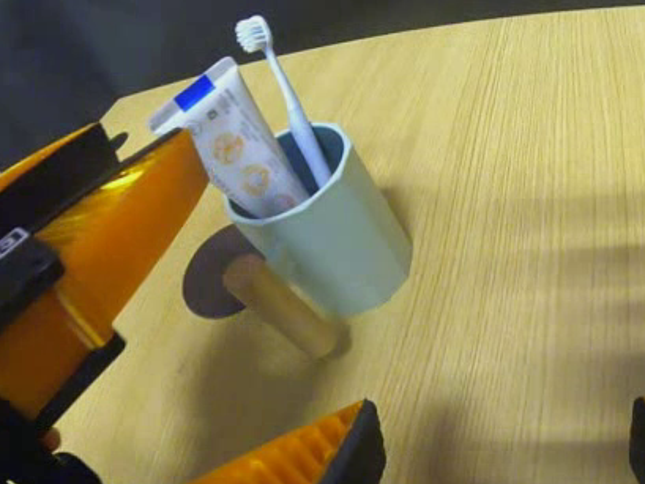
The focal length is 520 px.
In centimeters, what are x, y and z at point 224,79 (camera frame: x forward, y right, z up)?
(22.2, -4.9, 8.2)

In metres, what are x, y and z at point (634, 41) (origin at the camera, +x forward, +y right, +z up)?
(0.326, 0.247, 0.190)

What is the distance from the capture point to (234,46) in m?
0.593

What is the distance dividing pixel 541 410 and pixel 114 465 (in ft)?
1.031

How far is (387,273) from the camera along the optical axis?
0.290 metres

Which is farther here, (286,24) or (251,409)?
(286,24)

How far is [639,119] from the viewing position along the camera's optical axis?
0.930 ft

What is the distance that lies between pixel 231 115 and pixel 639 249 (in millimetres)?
227

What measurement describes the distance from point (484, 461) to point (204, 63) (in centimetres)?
62.6

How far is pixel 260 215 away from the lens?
0.866 feet

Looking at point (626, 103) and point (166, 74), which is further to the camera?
point (166, 74)

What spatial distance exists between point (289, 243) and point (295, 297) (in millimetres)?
31

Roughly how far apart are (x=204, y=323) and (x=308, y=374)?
0.107m

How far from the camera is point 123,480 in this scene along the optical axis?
1.052 ft

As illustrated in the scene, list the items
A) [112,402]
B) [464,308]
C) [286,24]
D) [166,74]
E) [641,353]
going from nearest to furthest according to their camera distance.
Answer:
1. [641,353]
2. [464,308]
3. [112,402]
4. [286,24]
5. [166,74]

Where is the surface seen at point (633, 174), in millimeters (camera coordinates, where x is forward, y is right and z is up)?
(263, 188, 46)

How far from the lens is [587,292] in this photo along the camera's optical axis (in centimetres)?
23.9

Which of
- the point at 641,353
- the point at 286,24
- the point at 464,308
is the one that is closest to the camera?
the point at 641,353

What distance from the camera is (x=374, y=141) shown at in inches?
15.67

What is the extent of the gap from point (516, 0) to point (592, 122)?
19.2 centimetres

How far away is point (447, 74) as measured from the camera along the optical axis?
1.335 feet

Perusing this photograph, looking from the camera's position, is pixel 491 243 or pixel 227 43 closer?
pixel 491 243

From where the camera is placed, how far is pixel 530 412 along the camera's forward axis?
219mm
